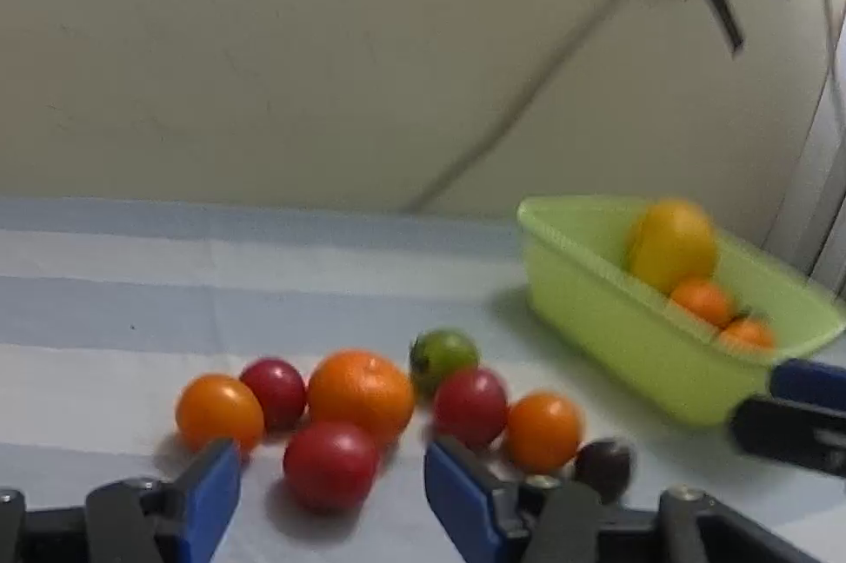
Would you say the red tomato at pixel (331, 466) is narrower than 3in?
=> Yes
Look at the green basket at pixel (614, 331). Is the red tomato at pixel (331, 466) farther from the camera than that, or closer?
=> closer
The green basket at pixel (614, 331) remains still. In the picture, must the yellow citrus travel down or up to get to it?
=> down
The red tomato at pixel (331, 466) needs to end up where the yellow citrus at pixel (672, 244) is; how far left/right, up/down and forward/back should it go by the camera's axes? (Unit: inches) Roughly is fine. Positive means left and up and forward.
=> -8, 3, 6
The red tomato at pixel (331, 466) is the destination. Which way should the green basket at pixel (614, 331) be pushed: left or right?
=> left
